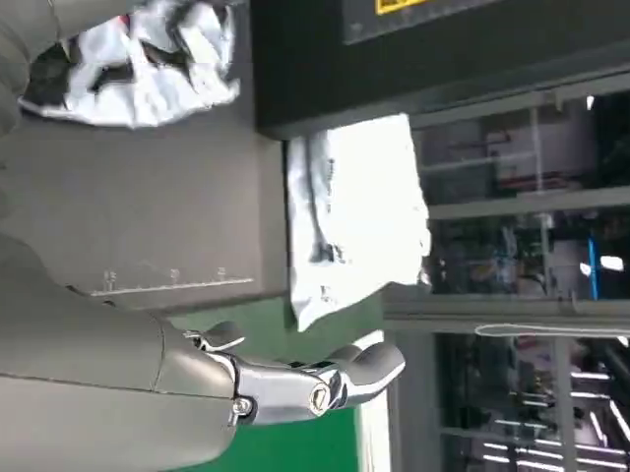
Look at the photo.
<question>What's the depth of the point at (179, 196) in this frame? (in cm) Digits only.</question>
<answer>28.9</answer>
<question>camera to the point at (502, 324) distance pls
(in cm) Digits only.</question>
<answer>225.5</answer>
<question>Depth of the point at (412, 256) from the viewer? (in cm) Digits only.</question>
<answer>61.2</answer>
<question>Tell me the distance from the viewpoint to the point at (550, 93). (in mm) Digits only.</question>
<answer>2272</answer>
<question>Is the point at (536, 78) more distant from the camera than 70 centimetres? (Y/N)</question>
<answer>N</answer>
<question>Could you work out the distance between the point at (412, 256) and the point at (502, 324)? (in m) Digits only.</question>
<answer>1.891</answer>
